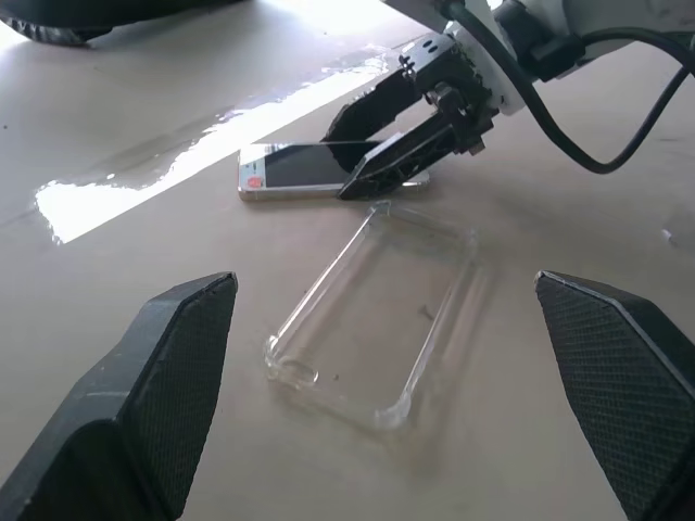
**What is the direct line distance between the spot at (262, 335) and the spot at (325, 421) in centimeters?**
4.7

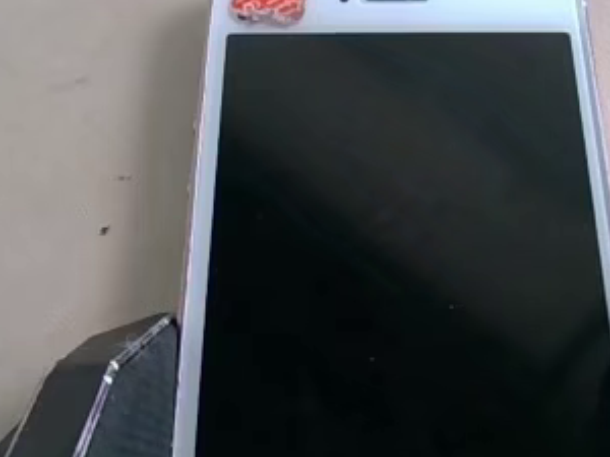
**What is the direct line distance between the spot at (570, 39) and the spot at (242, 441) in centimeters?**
7.5

